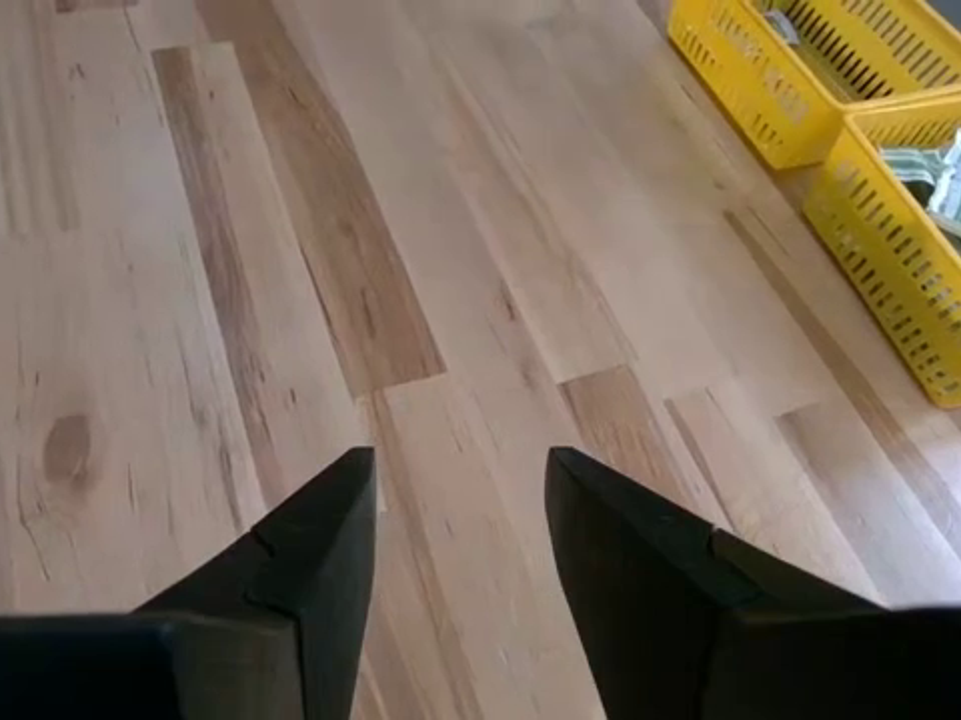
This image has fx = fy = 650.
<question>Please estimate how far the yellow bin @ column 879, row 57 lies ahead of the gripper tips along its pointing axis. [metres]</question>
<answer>0.327</answer>
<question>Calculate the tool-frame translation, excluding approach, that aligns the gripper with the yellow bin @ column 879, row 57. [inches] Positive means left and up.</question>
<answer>-10.5, 3.6</answer>
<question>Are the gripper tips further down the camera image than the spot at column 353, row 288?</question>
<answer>yes</answer>
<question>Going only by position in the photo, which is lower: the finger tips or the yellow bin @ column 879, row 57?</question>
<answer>the finger tips</answer>
